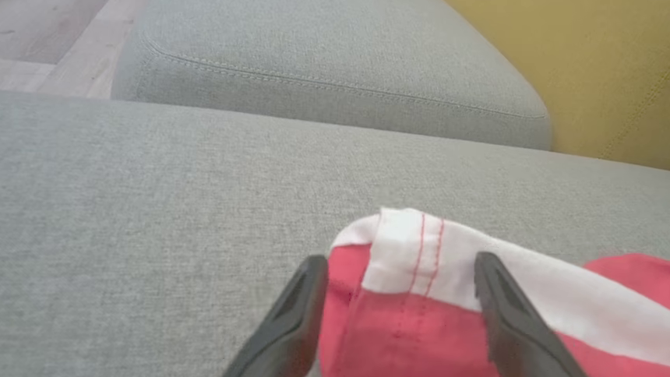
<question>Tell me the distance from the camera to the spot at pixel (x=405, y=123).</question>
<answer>approx. 45.6 cm</answer>
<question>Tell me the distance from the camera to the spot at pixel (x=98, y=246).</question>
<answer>approx. 15.7 cm</answer>
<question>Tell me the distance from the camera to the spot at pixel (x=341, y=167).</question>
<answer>approx. 23.1 cm</answer>
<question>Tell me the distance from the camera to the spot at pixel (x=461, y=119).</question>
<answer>approx. 47.3 cm</answer>
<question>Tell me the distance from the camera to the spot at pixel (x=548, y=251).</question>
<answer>approx. 19.6 cm</answer>
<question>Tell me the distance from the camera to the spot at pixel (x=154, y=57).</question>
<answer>approx. 41.2 cm</answer>
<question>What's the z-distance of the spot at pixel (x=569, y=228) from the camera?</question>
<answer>approx. 21.9 cm</answer>
